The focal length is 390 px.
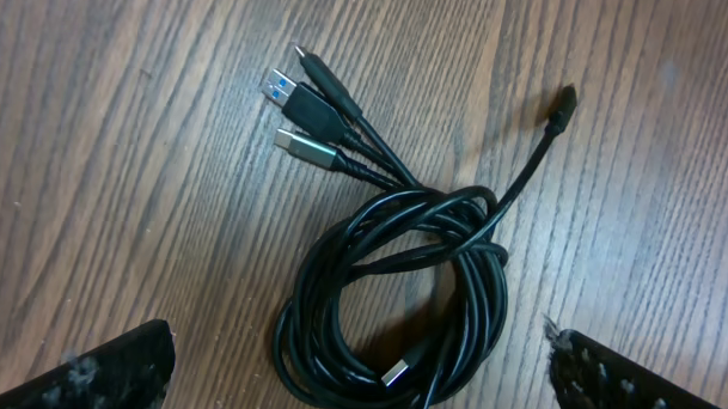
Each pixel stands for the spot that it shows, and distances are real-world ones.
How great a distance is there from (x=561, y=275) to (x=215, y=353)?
6.78 inches

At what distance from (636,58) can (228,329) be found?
23.9cm

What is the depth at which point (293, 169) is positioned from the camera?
18.0 cm

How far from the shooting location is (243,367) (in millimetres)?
182

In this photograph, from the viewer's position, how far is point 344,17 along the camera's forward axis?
17.9cm

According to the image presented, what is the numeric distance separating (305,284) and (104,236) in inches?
3.69

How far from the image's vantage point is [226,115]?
0.177 metres

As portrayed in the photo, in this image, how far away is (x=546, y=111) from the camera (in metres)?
0.189

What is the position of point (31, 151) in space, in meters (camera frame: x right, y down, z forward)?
(-0.146, -0.023, 0.171)

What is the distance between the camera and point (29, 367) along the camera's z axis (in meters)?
0.175

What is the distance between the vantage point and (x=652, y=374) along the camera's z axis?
6.9 centimetres

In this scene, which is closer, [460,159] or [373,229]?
[373,229]

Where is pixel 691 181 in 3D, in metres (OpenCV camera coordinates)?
(0.169, -0.012, 0.196)

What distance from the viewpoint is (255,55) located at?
177 mm

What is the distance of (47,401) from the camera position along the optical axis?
0.059m

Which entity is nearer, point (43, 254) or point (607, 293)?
point (43, 254)

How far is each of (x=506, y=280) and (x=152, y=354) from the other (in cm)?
14.1

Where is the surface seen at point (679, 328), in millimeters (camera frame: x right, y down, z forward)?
(166, 65, 200)

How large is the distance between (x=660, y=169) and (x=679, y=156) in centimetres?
1.2

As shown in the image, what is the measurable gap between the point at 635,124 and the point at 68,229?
274 mm
